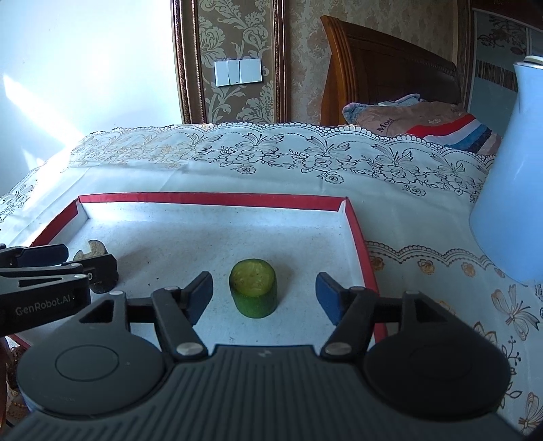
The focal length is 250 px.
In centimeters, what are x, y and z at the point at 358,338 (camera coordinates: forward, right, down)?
(6.0, 2.6, 3.4)

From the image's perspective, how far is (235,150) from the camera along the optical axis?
0.413m

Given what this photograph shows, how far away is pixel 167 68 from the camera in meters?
0.661

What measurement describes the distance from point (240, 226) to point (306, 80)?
0.957 meters

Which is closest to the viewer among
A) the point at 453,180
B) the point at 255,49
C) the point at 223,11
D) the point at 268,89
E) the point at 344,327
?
the point at 344,327

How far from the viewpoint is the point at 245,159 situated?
381 millimetres

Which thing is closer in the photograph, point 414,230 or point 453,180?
point 414,230

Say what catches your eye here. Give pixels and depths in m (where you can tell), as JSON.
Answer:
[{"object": "floral lace cloth", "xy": [272, 159]}, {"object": "green fruit chunk", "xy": [254, 287], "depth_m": 0.157}, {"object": "pale blue vase", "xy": [509, 204]}]

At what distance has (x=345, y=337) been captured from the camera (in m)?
0.061

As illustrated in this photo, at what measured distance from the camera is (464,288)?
167mm

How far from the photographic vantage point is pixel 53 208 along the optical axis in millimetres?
294

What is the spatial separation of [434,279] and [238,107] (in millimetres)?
830

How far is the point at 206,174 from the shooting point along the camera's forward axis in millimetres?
346

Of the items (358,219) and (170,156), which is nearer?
(358,219)

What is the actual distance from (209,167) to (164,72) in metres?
0.541

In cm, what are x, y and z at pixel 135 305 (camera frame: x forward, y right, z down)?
(7.9, -4.6, 3.3)

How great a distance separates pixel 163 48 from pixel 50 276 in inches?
30.83

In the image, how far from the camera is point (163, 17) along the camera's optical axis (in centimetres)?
55.5
